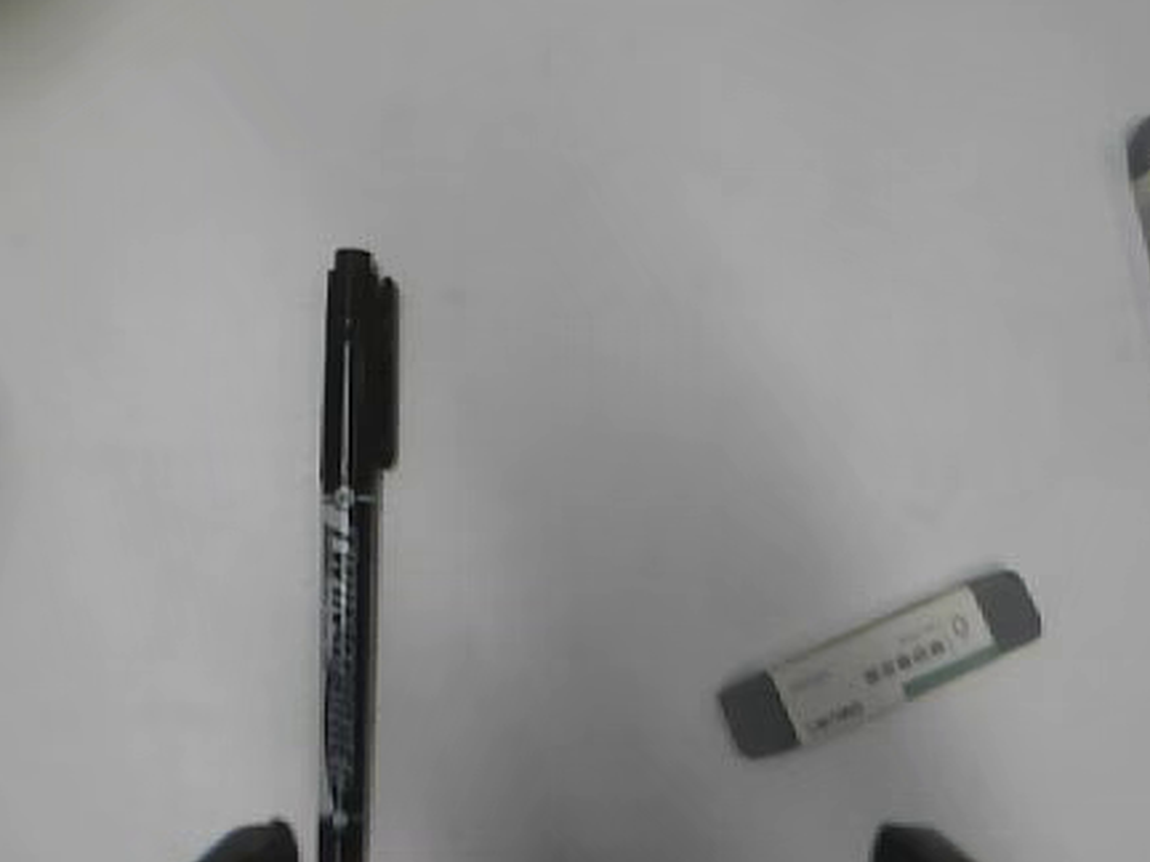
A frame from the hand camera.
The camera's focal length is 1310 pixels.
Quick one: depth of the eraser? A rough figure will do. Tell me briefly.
Maybe 26 cm.
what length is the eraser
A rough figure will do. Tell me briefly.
around 7 cm
